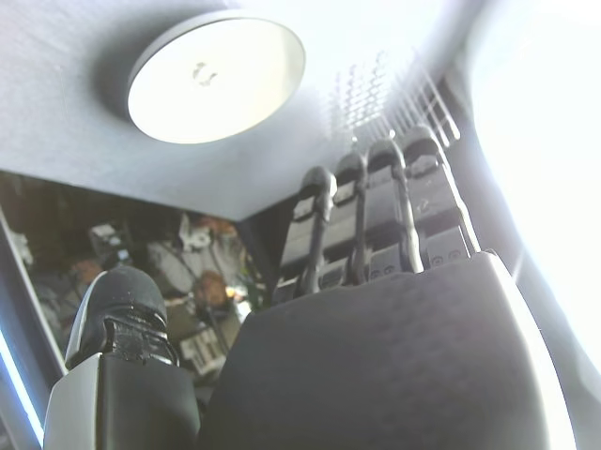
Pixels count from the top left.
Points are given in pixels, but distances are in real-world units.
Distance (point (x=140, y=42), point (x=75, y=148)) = 168 mm
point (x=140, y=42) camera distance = 243 mm
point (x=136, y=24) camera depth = 227 mm
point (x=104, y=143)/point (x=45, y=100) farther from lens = point (x=104, y=143)
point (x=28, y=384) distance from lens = 441 mm
